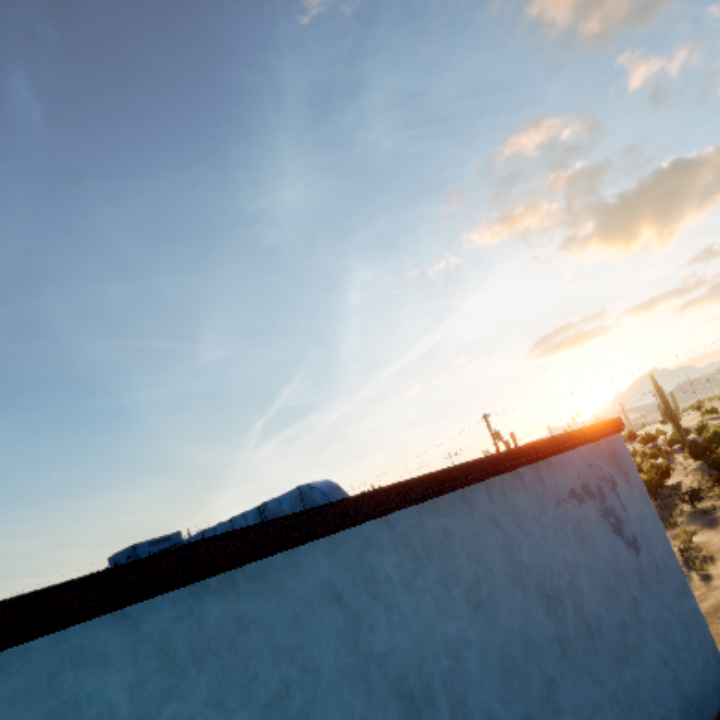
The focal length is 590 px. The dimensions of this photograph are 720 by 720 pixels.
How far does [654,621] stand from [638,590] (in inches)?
18.2

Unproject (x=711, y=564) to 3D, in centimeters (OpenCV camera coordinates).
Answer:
(1132, 661, 1858)

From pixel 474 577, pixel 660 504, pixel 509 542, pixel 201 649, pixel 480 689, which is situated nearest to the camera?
pixel 201 649

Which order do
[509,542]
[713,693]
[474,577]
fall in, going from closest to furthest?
[474,577] < [509,542] < [713,693]

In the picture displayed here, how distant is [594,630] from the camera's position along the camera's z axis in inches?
280

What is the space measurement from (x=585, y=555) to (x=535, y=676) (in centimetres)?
204

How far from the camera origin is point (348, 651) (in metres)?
4.82

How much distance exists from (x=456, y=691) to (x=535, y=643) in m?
1.39

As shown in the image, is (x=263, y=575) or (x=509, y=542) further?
(x=509, y=542)

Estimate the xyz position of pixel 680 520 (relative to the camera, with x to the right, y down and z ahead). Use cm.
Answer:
(1501, 757, 2703)

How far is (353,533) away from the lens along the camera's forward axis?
5338mm

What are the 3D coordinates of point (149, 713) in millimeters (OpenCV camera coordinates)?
(-1285, 2191, 3748)

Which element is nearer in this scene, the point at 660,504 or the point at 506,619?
the point at 506,619

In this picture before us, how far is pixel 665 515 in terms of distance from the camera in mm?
29630

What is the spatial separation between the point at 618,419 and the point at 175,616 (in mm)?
8142

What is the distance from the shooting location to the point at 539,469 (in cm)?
779

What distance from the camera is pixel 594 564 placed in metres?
7.71

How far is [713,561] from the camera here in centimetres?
1890

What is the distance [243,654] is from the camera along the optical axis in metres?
4.27

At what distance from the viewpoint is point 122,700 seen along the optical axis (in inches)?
145

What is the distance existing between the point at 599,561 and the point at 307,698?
4.95 meters

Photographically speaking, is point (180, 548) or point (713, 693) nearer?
point (180, 548)

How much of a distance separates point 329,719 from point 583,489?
5.21 metres
